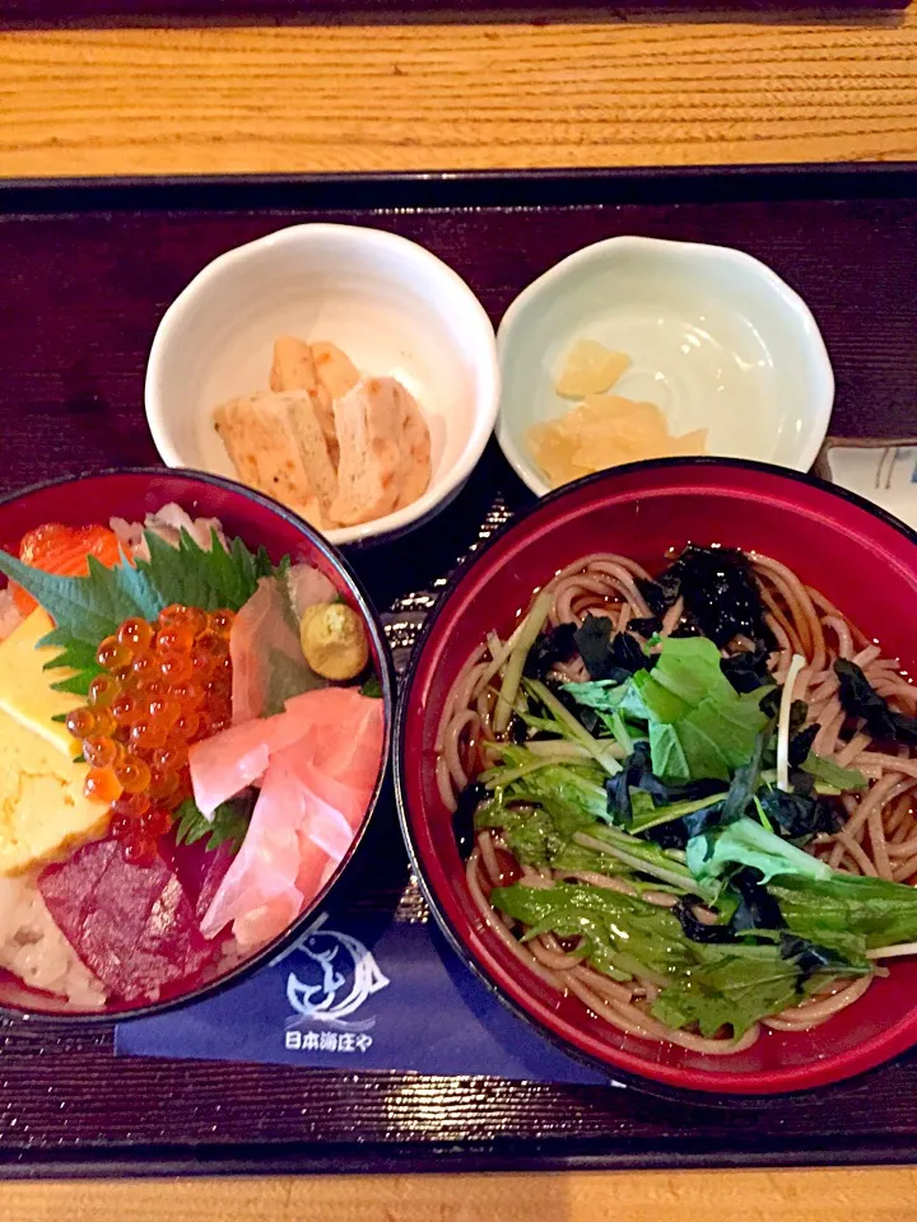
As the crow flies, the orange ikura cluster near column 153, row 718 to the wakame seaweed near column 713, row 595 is 15.5 centimeters.
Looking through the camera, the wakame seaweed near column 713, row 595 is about 35.1 centimeters away.
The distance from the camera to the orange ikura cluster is 30.7 centimeters.
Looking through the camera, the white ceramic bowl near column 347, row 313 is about 42.0 centimeters away.
